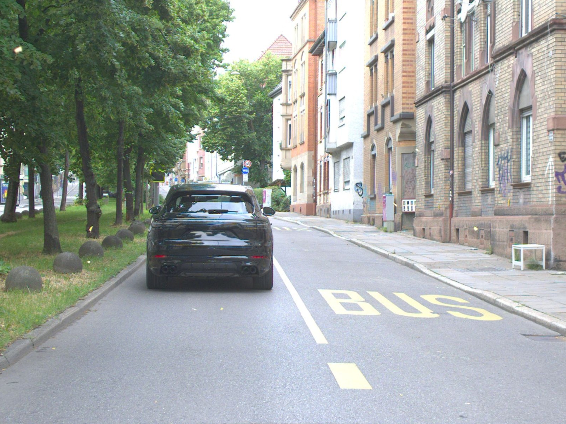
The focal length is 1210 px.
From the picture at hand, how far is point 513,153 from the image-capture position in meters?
28.6

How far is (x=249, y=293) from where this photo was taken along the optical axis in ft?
60.0

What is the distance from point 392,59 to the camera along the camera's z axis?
49.0 m

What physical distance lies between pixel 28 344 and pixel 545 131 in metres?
16.7

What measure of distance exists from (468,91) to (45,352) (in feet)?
83.2

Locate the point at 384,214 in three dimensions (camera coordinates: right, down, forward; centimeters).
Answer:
(423, 9, 5068)

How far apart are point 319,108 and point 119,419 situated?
2754 inches

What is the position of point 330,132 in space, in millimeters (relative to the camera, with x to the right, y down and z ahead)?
(2912, -4823, 73638)

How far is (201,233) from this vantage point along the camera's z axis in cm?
1744

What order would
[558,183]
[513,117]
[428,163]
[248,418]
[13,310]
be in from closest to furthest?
[248,418] → [13,310] → [558,183] → [513,117] → [428,163]

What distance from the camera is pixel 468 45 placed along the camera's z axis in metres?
35.4

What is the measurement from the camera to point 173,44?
2774 centimetres

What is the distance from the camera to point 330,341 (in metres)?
12.7

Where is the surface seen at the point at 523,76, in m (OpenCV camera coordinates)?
(5.50, -3.08, 27.80)

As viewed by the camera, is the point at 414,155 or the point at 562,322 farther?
the point at 414,155

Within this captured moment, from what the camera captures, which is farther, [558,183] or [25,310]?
[558,183]

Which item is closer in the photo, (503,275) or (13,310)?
(13,310)

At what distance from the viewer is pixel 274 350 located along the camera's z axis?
11.8 m

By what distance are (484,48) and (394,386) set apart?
25.4 meters

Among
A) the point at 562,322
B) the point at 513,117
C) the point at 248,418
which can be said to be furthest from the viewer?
the point at 513,117

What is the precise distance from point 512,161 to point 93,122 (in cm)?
1150

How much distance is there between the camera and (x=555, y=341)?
13.7 meters

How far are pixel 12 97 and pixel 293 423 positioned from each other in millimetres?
16447
